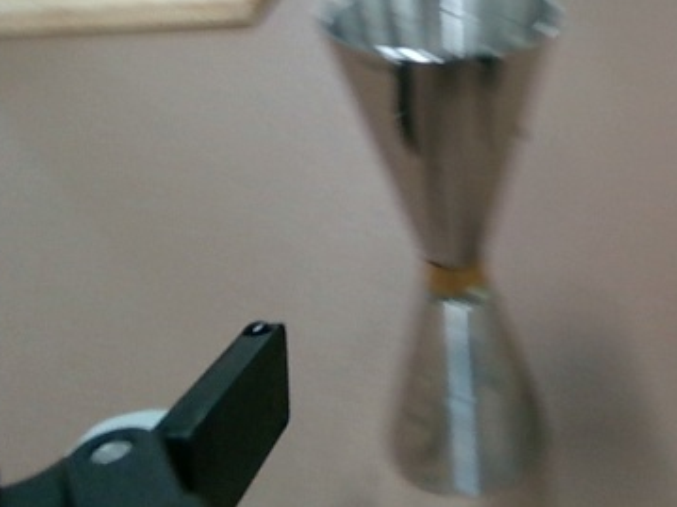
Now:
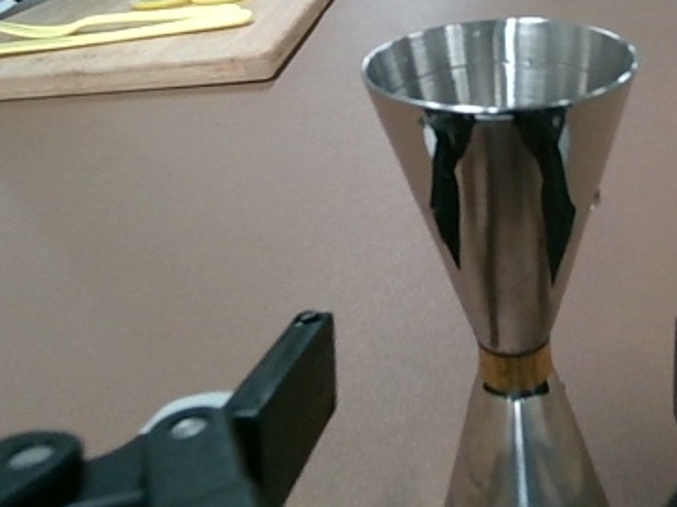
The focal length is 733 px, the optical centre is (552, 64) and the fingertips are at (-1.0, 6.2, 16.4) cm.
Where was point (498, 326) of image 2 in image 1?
[439, 242]
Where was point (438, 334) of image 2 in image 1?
[403, 258]
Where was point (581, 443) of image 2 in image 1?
[518, 348]
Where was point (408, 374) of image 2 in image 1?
[375, 291]
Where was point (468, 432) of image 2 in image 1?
[413, 333]
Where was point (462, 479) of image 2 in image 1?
[408, 372]
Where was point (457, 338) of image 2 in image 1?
[415, 260]
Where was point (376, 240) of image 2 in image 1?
[348, 173]
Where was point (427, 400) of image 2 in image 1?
[390, 313]
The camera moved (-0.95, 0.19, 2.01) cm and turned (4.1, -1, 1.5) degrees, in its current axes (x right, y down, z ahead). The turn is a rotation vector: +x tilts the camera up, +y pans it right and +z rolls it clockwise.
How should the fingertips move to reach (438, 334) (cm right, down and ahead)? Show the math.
Same point in image 1: (403, 258)
Lens distortion: small
With the camera's turn undone = (403, 258) rotated by (-4.1, 1, -1.5) degrees = (419, 318)
Shift in x = 419 - 438 = -19 px
Pixels from centre = 419 - 552 = -133 px
Depth = (focal length * move right - pixels from centre * move ahead) / shift = (733 * (-0.95) - (-133) * 2.01) / (-19) = (-696.35 - (-267.33)) / (-19) = -429.02 / (-19) = 22.6 cm
Right of the camera = (x - centre x) * depth / focal length = (438 - 552) * 22.6 / 733 = -3.5 cm
Down from the camera = (y - centre y) * depth / focal length = (334 - 64) * 22.6 / 733 = 8.3 cm
Offset = (right, down, depth) - fingertips = (-3.5, 8.3, 22.6) - (-1.0, 6.2, 16.4) = (-2.5, 2.1, 6.2) cm
Would the fingertips close on that exact spot? no
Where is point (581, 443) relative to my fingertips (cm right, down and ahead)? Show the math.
Same point in image 1: (518, 348)
Lens distortion: small
With the camera's turn undone = (518, 348) rotated by (-4.1, 1, -1.5) degrees = (538, 411)
Shift in x = 538 - 581 = -43 px
Pixels from centre = 538 - 552 = -14 px
Depth = (focal length * move right - pixels from centre * move ahead) / shift = (733 * (-0.95) - (-14) * 2.01) / (-43) = (-696.35 - (-28.14)) / (-43) = -668.21 / (-43) = 15.5 cm
Right of the camera = (x - centre x) * depth / focal length = (581 - 552) * 15.5 / 733 = 0.6 cm
Down from the camera = (y - centre y) * depth / focal length = (443 - 64) * 15.5 / 733 = 8.0 cm
Offset = (right, down, depth) - fingertips = (0.6, 8.0, 15.5) - (-1.0, 6.2, 16.4) = (1.6, 1.8, -0.9) cm
Would the fingertips close on that exact spot? no
